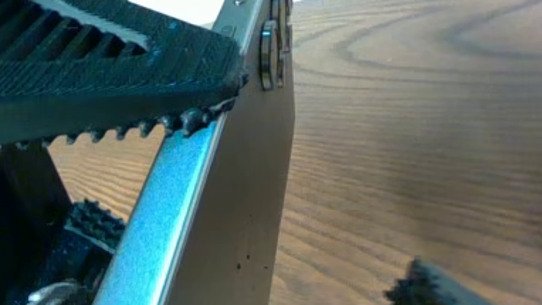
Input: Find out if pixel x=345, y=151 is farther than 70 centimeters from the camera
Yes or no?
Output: no
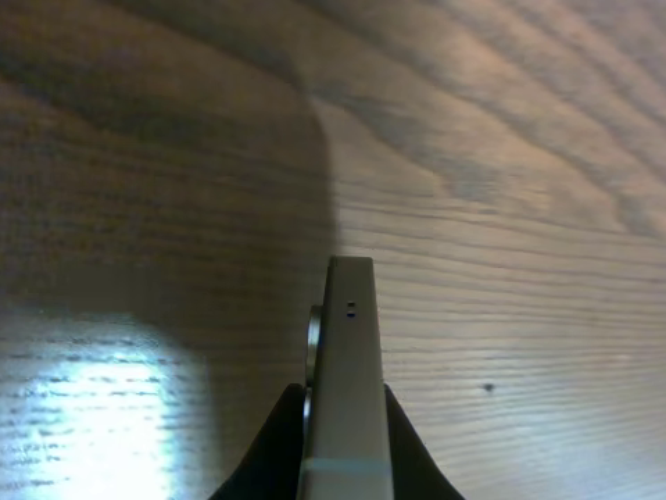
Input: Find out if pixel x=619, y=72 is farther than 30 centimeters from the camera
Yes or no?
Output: no
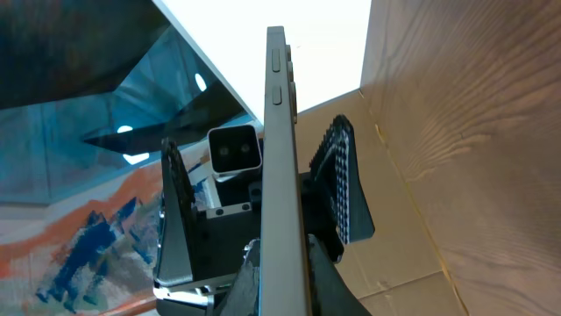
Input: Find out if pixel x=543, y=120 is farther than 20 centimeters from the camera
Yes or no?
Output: yes
